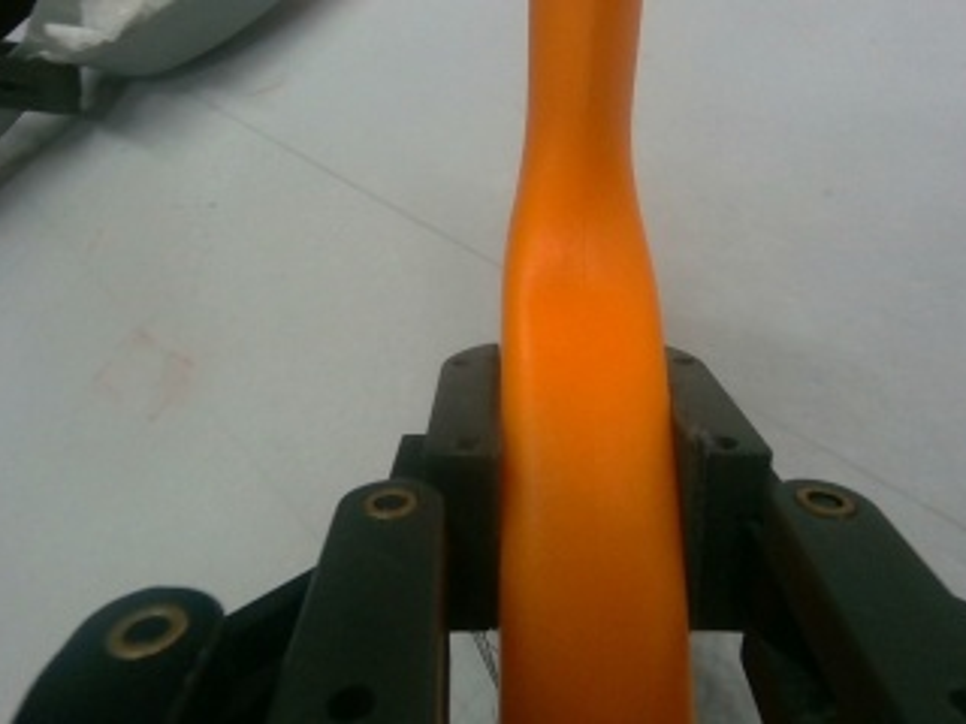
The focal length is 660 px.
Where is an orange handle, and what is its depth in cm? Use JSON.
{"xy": [593, 547], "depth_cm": 7.7}
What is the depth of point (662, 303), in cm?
17.1
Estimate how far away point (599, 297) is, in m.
0.092
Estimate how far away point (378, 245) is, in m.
0.220
